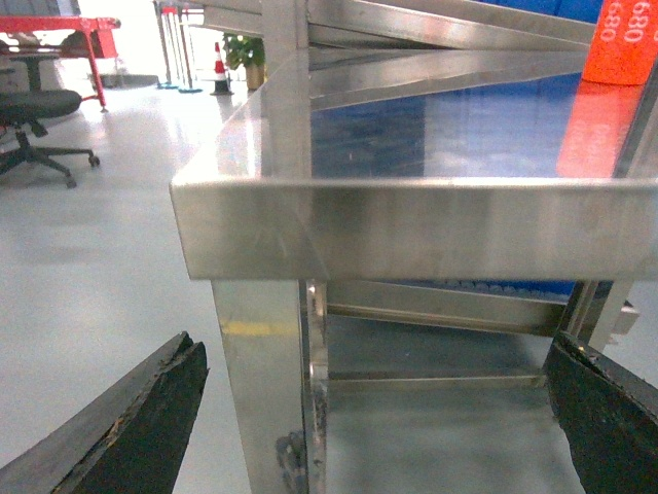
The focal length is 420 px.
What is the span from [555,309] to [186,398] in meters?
1.025

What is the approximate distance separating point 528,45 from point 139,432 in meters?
0.804

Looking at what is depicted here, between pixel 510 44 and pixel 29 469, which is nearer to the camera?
pixel 29 469

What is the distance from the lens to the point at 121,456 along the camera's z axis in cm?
6.9

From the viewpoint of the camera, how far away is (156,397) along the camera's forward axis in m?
0.078

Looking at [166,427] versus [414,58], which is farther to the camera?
[414,58]

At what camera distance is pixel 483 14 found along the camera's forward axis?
25.00 inches

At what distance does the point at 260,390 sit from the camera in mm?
215

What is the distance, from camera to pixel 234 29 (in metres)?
0.707

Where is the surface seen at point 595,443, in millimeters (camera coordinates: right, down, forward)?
(52, 38, 82)

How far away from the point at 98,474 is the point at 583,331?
38.70 inches

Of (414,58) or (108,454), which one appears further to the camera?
(414,58)

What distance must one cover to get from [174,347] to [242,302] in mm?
105

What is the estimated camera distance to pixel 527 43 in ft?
2.246

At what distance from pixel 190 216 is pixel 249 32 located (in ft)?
2.197

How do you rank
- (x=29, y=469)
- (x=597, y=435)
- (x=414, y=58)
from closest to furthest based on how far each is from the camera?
1. (x=29, y=469)
2. (x=597, y=435)
3. (x=414, y=58)

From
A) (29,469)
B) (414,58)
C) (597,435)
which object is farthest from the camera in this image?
(414,58)

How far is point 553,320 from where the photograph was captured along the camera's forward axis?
0.980 m

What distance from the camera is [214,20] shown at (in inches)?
27.08

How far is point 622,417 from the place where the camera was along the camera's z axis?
0.075 m

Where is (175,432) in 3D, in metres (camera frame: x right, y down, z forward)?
(-0.034, 0.037, 0.086)

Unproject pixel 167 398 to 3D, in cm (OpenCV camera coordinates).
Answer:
(-3.4, 2.8, 8.1)
